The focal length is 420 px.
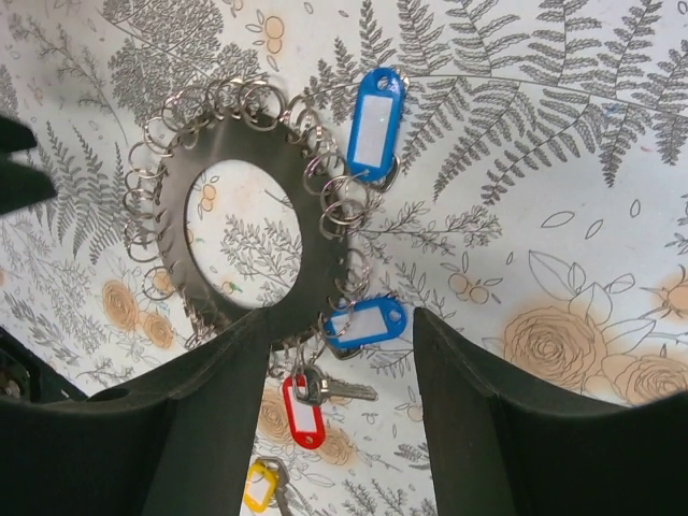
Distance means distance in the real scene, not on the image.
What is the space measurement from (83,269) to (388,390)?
0.835 feet

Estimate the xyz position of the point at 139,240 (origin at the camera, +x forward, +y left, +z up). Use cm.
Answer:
(28.6, 13.9, 1.5)

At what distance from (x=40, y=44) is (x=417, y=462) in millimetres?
357

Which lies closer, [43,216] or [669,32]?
[669,32]

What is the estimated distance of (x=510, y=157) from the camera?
17.0cm

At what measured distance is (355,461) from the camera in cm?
25.0

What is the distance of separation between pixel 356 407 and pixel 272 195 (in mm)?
128

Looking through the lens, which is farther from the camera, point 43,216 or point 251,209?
point 43,216

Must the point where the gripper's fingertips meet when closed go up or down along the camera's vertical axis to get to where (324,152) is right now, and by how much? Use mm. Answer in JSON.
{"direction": "up", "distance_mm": 73}

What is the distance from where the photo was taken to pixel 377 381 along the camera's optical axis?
228 mm

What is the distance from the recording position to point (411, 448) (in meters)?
0.230

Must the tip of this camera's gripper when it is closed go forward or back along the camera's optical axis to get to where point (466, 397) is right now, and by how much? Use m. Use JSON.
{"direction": "back", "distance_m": 0.065}

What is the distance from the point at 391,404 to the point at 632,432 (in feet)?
0.645

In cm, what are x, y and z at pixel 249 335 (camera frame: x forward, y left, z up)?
(11.8, 2.6, -2.0)

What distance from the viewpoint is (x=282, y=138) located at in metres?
0.214

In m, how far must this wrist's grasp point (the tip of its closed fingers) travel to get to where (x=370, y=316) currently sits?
0.070

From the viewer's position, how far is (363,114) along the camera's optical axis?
0.191m

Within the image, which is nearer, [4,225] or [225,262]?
[225,262]

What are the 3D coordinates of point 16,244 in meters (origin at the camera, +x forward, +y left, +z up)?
(0.360, 0.283, 0.016)

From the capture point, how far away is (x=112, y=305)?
0.320 m

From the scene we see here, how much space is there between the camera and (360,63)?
18.8 cm

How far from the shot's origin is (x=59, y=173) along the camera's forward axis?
1.008 feet

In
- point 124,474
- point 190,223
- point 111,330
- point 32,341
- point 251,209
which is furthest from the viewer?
point 32,341

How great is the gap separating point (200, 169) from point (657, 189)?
0.219 meters

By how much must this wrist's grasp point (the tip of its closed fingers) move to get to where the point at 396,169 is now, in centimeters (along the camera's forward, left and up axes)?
(4.3, -2.5, 6.2)

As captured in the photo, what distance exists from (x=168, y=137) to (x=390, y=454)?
225 mm

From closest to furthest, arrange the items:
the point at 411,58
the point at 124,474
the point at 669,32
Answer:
1. the point at 124,474
2. the point at 669,32
3. the point at 411,58
